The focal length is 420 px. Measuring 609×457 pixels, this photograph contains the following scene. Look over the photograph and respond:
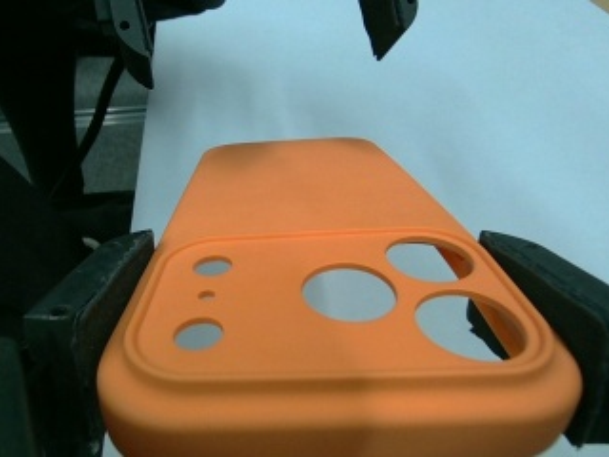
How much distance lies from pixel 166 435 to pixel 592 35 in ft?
1.83

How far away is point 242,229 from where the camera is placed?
0.09 metres

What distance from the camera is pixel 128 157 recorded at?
4.159 ft

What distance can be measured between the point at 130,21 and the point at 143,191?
0.526 feet

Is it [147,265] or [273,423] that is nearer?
[273,423]

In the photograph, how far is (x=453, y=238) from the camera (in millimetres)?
86

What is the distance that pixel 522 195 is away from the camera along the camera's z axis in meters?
0.29

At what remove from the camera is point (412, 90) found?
0.37m

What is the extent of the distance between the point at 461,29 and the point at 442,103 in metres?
0.15

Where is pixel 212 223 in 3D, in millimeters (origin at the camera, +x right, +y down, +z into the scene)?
(-21, -1, 93)

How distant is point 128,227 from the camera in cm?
37.7

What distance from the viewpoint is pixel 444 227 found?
0.294 feet

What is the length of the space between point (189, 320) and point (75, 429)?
0.076ft

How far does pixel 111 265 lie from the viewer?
0.07 meters

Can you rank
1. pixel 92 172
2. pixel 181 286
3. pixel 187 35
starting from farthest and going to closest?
pixel 92 172 → pixel 187 35 → pixel 181 286

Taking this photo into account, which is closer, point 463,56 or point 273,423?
point 273,423

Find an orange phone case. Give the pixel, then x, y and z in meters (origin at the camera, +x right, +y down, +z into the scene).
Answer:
[303,191], at (0.000, -0.010, 0.112)

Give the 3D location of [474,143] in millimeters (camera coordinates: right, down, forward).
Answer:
(129, -64, 322)
